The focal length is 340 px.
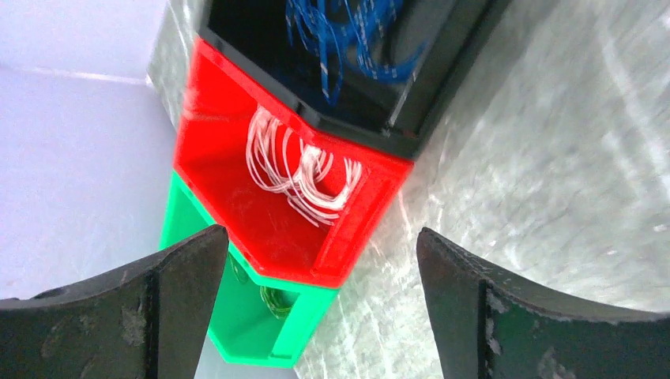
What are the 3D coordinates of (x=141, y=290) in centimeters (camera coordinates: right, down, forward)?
(-4.8, 2.5, 8.4)

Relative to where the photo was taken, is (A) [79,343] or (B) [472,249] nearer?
(A) [79,343]

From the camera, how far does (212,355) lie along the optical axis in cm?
36.5

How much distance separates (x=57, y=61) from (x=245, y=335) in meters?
0.42

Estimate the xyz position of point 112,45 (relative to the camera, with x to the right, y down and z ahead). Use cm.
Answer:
(-29.5, -19.5, 44.9)

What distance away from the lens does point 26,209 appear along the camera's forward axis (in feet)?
1.12

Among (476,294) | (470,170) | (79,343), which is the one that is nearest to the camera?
(79,343)

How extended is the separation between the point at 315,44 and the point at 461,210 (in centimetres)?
16.8

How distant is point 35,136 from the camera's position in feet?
1.26

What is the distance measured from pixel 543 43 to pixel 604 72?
0.03 metres

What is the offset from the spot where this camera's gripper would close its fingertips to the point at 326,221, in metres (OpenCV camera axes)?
(0.000, 0.008, 0.144)

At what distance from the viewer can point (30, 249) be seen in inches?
12.82

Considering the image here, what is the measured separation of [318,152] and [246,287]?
0.586 feet

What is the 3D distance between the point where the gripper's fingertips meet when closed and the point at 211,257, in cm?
4.6

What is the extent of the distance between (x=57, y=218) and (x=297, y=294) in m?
0.26

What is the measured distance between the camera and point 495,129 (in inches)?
8.02

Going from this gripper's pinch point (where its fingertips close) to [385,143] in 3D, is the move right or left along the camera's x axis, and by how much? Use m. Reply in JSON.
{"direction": "right", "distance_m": 0.036}

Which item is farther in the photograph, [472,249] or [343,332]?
[343,332]

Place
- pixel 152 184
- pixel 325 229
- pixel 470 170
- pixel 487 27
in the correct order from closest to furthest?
pixel 487 27, pixel 470 170, pixel 325 229, pixel 152 184

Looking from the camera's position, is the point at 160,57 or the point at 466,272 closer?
the point at 466,272

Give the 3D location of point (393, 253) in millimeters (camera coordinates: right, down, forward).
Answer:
(47, 49, 267)

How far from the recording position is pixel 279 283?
26.4 centimetres

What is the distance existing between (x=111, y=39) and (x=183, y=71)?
11.5cm

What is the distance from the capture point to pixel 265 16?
0.872 feet

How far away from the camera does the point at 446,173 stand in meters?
0.23

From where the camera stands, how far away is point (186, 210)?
0.34m

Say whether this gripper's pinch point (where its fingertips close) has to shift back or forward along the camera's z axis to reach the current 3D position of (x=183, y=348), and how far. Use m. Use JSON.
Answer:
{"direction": "back", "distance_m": 0.041}
